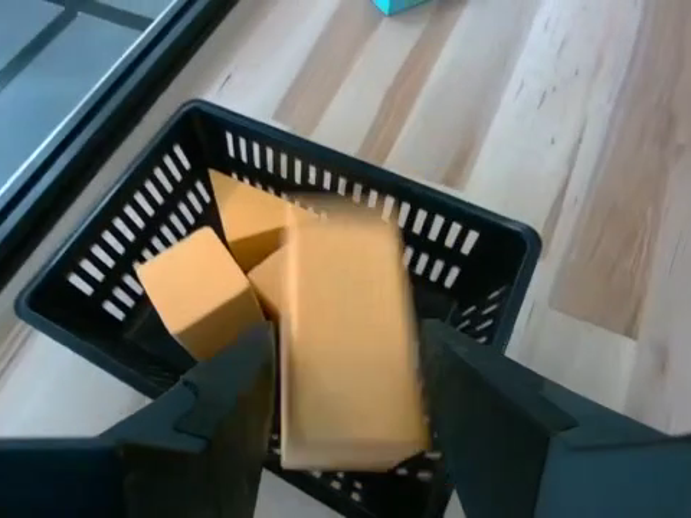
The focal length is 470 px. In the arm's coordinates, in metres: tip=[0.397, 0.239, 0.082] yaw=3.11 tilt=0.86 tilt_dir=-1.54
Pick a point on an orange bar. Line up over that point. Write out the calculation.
Orange bar: pixel (341, 346)
Where the gripper would land: (353, 344)
Gap right in the picture ≈ -0.003 m
Gap up in the picture ≈ 0.000 m
Picture right, in the arm's axes = (cos(yaw), sin(yaw)) = (cos(3.11), sin(3.11)) = (-1.000, 0.032)
Picture up, in the arm's axes = (-sin(yaw), cos(yaw)) = (-0.032, -1.000)
Move = gap right × picture right + gap up × picture up = -0.003 × (-1.000, 0.032) + 0.000 × (-0.032, -1.000) = (0.003, 0.000) m
Goal = tip + move = (0.397, 0.239) + (0.003, 0.000) = (0.400, 0.239) m
Distance to move = √(0.003² + 0.000²) = 0.003 m
Lined up already (within 0.02 m)? 0.003 < 0.02, so yes
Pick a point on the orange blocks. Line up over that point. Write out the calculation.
Orange blocks: pixel (196, 282)
Where the gripper would land: (353, 344)
Gap right in the picture ≈ -0.050 m
Gap up in the picture ≈ 0.032 m
Picture right, in the arm's axes = (cos(yaw), sin(yaw)) = (cos(3.11), sin(3.11)) = (-1.000, 0.032)
Picture up, in the arm's axes = (-sin(yaw), cos(yaw)) = (-0.032, -1.000)
Move = gap right × picture right + gap up × picture up = -0.050 × (-1.000, 0.032) + 0.032 × (-0.032, -1.000) = (0.049, -0.034) m
Goal = tip + move = (0.397, 0.239) + (0.049, -0.034) = (0.446, 0.205) m
Distance to move = √(0.049² + (-0.034)²) = 0.060 m
Lined up already (within 0.02 m)? 0.060 ≥ 0.02, so no
